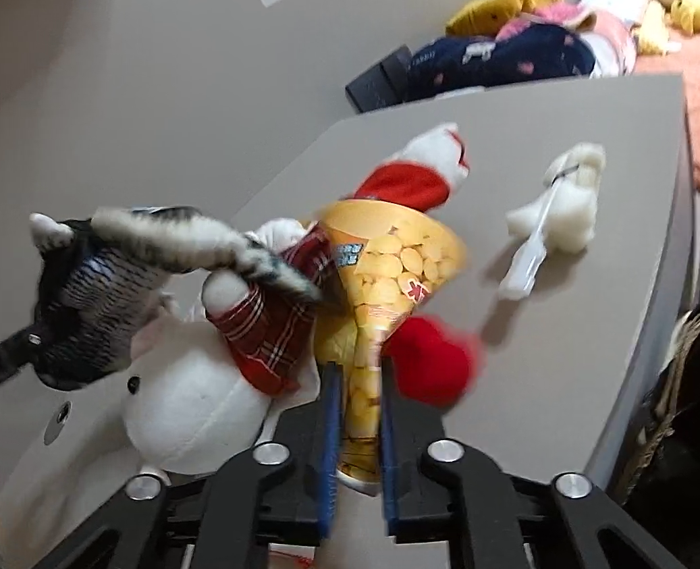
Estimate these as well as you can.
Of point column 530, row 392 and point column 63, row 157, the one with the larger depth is point column 63, row 157.
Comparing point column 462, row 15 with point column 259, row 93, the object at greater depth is point column 462, row 15.
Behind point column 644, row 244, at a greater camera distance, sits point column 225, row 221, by 36.6cm.
